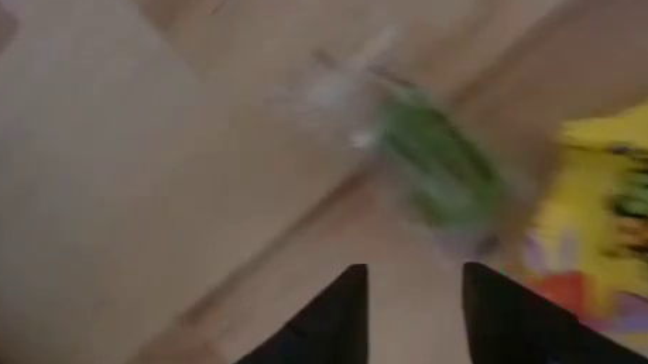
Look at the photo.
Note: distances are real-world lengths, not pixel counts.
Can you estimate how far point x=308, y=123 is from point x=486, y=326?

Around 7.4 cm, point to point.

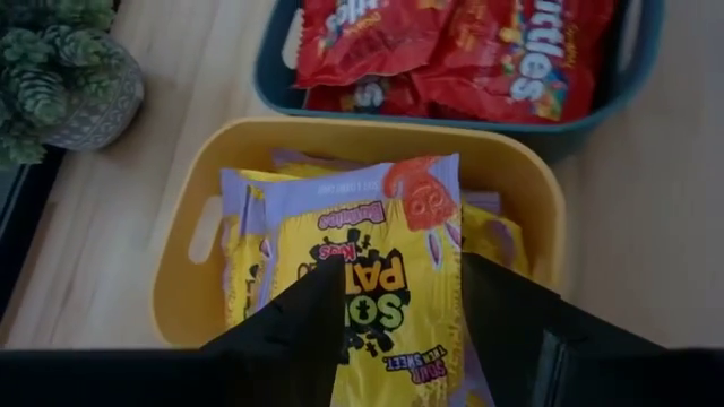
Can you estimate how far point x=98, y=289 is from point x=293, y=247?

Around 20.9 cm, point to point.

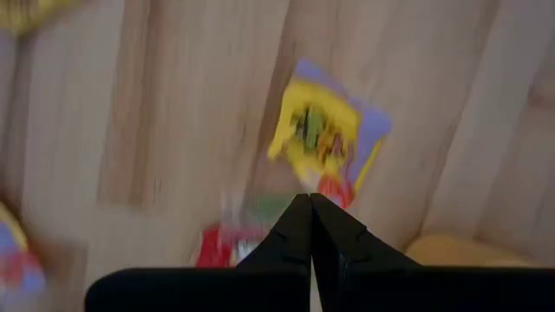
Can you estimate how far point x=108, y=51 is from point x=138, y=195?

Around 8.8 cm, point to point.

